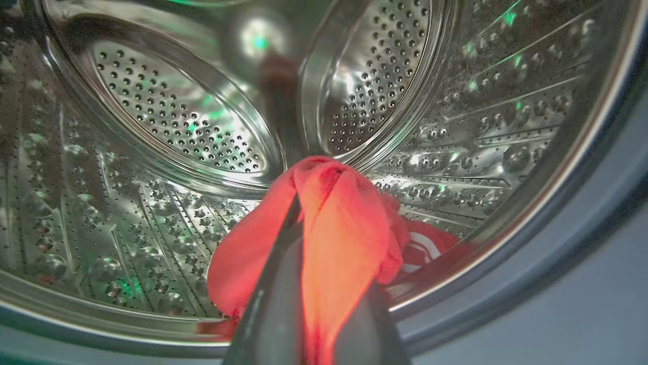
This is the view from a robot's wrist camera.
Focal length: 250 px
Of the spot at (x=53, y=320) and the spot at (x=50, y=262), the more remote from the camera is the spot at (x=50, y=262).
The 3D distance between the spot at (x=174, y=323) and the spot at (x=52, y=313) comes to 7.9 centimeters.
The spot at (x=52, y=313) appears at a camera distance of 14.1 centimeters.
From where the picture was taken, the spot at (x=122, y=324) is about 17.0 centimeters away.
